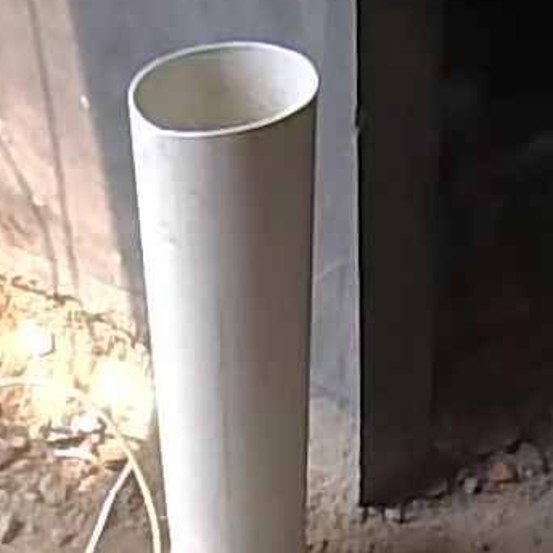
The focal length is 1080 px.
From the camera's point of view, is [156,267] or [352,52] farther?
[352,52]

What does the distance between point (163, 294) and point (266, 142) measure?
6.47 inches

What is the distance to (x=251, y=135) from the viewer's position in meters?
0.778

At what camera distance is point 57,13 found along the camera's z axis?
4.193 ft

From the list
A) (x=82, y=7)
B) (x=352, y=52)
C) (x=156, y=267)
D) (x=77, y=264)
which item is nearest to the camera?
(x=156, y=267)

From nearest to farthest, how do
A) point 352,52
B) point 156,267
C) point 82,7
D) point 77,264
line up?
point 156,267 < point 352,52 < point 82,7 < point 77,264

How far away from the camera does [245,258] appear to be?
820 mm

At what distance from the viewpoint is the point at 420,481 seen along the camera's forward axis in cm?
130.9

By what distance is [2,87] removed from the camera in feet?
4.621

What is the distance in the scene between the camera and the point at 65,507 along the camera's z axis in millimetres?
1397

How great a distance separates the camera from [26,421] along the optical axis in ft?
5.154

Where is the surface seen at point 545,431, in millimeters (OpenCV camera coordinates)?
(348, 201, 1402)

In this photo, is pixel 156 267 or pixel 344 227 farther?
pixel 344 227

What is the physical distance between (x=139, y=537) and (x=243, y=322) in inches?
22.88

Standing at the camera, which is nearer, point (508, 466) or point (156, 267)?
point (156, 267)

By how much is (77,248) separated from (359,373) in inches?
18.79

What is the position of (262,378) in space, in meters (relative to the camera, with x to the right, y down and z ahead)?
(-0.012, 0.087, 0.912)

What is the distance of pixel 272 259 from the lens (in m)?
0.844

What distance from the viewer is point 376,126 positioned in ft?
3.483

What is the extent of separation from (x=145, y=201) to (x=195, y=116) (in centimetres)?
9.9

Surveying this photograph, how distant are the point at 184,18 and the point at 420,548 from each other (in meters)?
0.650

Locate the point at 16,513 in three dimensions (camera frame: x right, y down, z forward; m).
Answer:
(-0.342, 0.312, 1.394)

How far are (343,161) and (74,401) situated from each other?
64.9 centimetres
